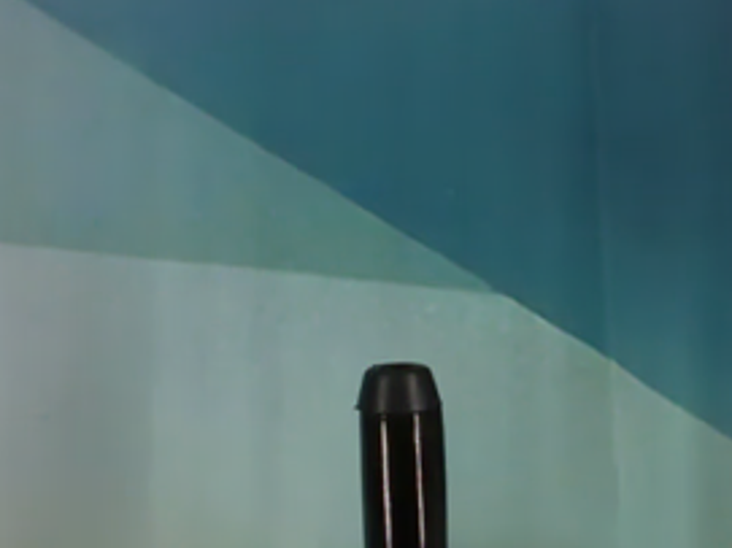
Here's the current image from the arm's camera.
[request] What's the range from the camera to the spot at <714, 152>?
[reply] around 38.1 cm
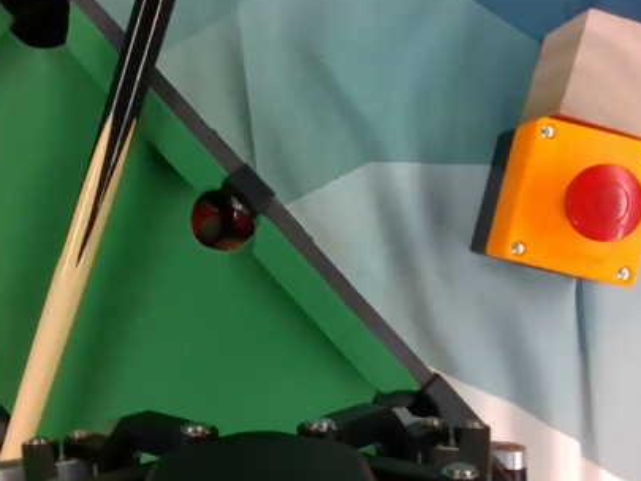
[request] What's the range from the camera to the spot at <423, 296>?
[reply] around 45.2 cm
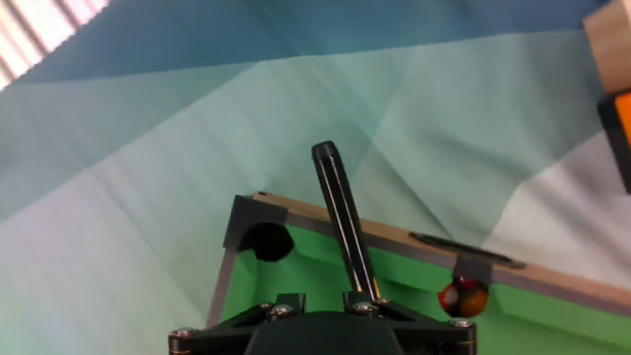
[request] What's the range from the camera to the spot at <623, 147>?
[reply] around 35.1 cm
